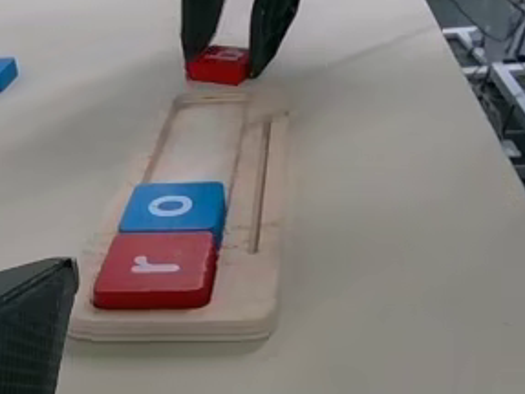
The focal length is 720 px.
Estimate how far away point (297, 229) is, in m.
0.24
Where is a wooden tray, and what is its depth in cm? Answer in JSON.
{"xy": [240, 129], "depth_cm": 31.0}
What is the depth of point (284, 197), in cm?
26.4
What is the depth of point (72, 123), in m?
0.33
